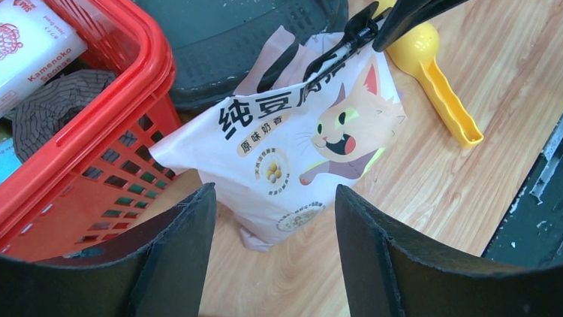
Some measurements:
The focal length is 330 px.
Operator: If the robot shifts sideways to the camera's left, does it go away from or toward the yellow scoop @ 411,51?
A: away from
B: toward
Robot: A
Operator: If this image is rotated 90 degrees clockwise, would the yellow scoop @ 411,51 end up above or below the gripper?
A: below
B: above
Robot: A
